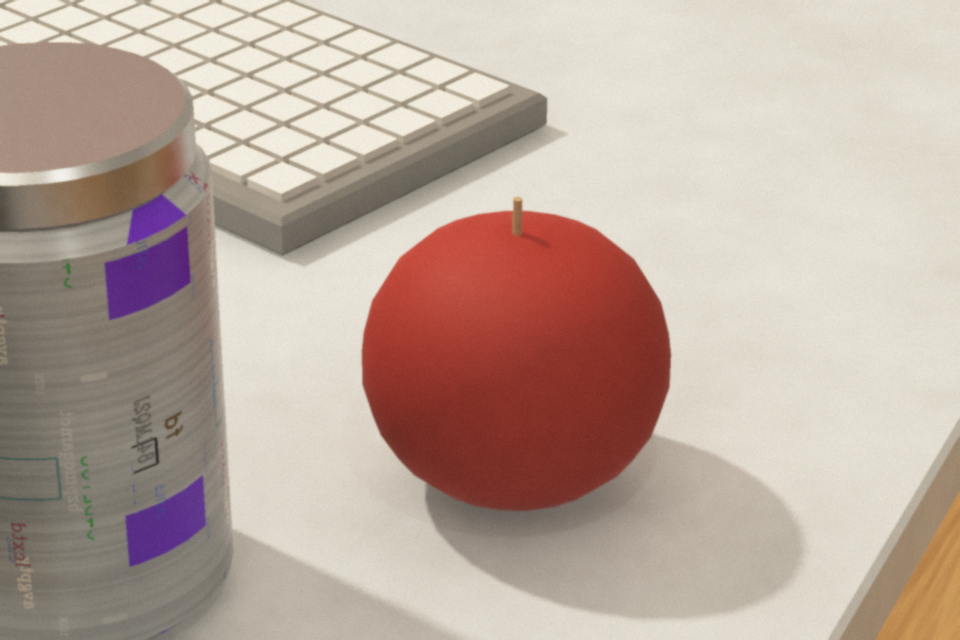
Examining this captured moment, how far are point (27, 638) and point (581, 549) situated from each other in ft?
0.49

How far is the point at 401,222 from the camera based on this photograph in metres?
0.85

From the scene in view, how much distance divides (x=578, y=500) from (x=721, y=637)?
71 mm

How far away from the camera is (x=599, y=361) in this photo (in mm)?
659

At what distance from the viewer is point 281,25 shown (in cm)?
94.5

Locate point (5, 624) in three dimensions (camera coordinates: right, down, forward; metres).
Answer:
(-0.117, 0.075, 0.632)

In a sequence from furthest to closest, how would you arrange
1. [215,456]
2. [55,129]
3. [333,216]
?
[333,216] > [215,456] > [55,129]

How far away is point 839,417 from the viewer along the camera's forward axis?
2.435 ft

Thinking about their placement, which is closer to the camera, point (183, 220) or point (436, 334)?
point (183, 220)

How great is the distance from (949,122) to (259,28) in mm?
252

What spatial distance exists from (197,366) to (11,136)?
73mm

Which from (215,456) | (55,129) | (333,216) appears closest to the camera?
(55,129)

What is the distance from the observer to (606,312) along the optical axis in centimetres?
66.3

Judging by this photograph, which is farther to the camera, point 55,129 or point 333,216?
point 333,216

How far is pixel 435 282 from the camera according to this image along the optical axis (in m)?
0.67

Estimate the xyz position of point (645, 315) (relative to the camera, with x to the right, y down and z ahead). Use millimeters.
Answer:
(43, -1, 674)

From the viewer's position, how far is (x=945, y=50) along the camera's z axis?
0.97 meters

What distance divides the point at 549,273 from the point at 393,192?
20.0cm

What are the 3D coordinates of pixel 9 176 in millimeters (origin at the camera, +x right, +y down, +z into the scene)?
(-105, -32, 574)

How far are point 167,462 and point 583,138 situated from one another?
0.32 m

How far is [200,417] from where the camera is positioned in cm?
62.9

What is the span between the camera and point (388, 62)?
915 mm
